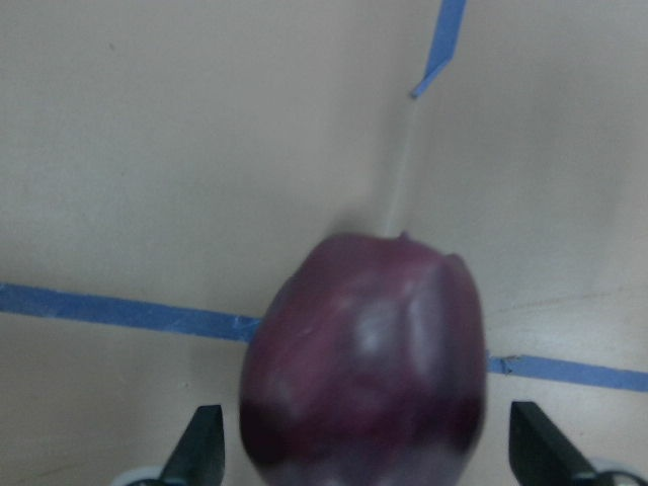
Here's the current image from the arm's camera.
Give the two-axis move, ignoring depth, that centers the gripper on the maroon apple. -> 0.0 inches to the left, 0.6 inches up.
